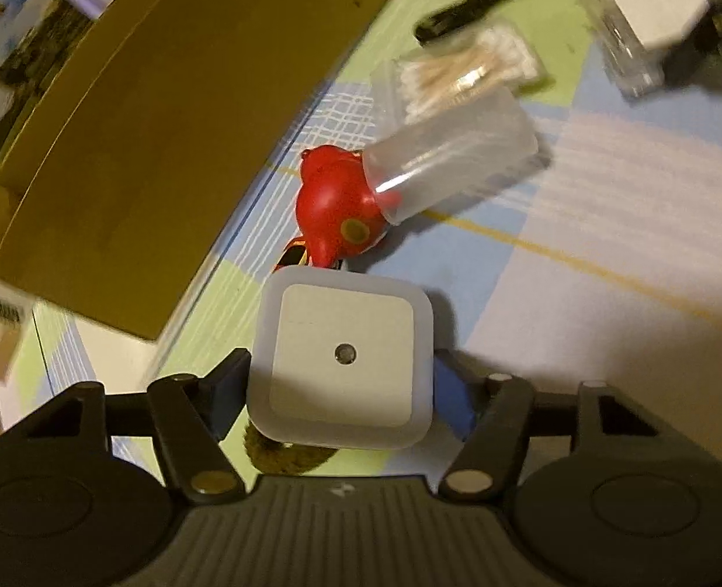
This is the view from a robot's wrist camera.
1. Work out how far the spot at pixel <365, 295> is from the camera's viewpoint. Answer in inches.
Roughly 6.1 inches.
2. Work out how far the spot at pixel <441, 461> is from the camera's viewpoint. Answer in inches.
Roughly 6.3 inches.
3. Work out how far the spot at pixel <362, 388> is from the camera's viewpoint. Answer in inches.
Roughly 5.5 inches.
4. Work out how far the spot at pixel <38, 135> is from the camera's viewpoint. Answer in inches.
Roughly 12.1 inches.
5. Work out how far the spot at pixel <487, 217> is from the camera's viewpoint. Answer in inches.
Roughly 7.3 inches.
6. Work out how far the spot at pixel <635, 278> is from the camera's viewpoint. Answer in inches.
Roughly 5.6 inches.
